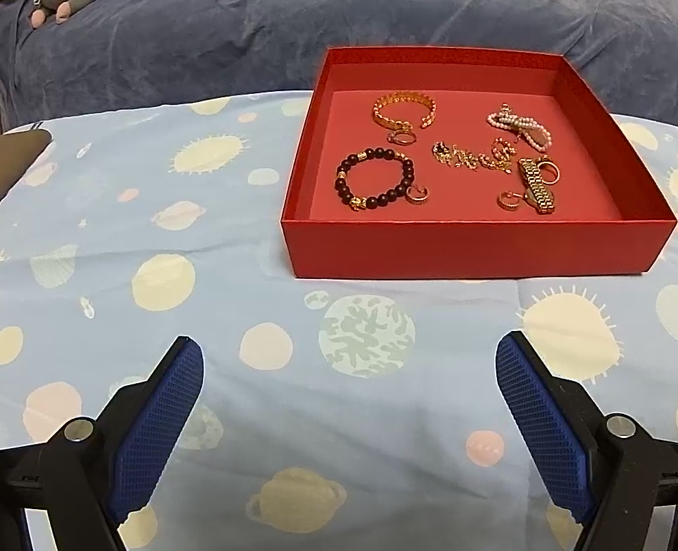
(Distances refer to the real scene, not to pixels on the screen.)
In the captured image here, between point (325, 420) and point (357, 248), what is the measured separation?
0.094 m

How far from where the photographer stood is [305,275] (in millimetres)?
257

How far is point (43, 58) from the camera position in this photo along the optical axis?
76.2cm

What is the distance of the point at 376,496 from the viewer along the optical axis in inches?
7.05

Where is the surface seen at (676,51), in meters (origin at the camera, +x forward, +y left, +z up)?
(0.600, -0.729, 0.459)

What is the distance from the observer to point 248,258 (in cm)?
27.3

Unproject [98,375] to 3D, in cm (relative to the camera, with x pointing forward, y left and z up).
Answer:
(22.2, 14.4, -6.3)

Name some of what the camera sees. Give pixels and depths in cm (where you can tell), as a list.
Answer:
- matt red cardboard-looking box (476,242): 22.2 cm
- glossy dark-beaded bracelet (373,179)

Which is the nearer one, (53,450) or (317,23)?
(53,450)

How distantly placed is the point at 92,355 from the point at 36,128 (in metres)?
0.388

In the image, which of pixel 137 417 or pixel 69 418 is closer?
pixel 137 417

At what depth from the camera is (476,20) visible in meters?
0.657

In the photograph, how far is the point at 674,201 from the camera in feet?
0.908

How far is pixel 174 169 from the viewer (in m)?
0.336

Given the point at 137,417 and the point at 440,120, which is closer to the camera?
the point at 137,417

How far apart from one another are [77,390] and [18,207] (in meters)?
0.232

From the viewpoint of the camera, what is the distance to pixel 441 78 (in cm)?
37.9
